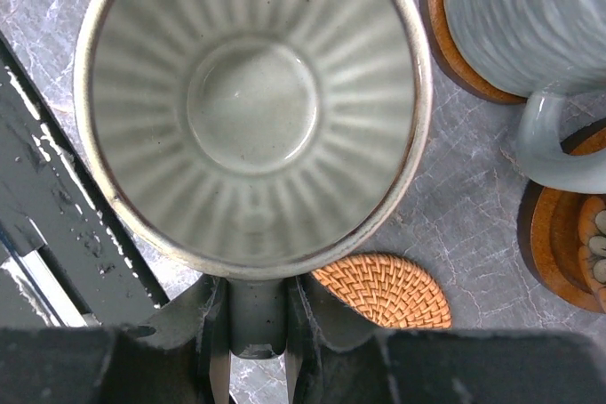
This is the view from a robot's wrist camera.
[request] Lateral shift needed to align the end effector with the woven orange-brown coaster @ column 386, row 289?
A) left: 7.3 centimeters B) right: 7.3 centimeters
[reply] B)
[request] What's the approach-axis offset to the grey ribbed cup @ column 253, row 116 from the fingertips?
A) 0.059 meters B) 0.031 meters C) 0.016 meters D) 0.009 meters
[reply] B)
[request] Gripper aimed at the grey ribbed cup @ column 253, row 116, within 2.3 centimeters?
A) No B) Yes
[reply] A)
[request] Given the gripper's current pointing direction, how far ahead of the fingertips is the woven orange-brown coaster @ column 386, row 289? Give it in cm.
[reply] 2.4 centimeters
